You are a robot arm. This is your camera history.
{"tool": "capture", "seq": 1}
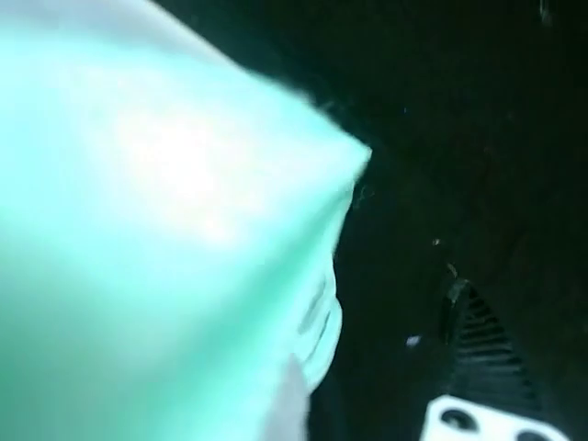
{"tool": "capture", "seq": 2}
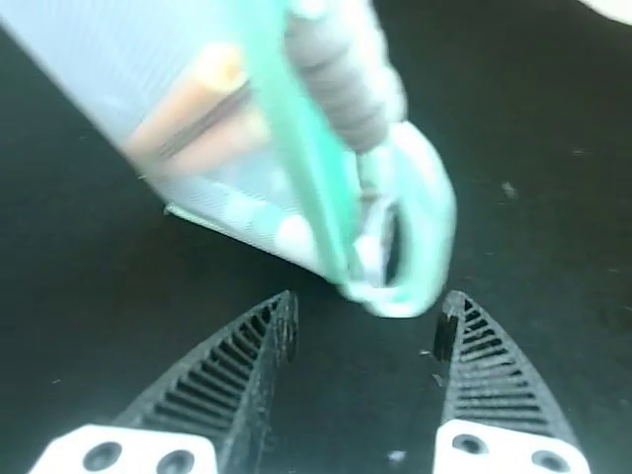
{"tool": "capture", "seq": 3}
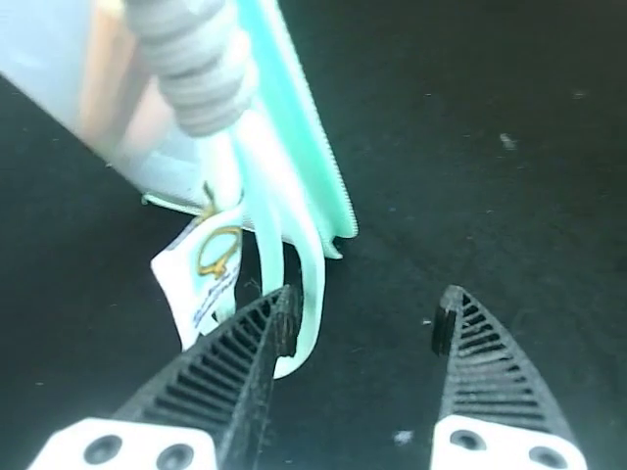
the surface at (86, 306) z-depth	9 inches
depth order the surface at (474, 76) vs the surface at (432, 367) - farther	the surface at (474, 76)
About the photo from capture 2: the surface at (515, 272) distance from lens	9 inches
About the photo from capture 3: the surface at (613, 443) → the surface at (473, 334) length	4 inches
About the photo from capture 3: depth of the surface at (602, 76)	10 inches
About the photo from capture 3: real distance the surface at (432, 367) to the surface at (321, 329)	2 inches
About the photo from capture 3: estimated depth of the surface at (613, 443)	6 inches
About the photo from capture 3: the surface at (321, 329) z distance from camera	8 inches
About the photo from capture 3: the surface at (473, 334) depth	4 inches
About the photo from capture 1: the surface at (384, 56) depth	8 inches
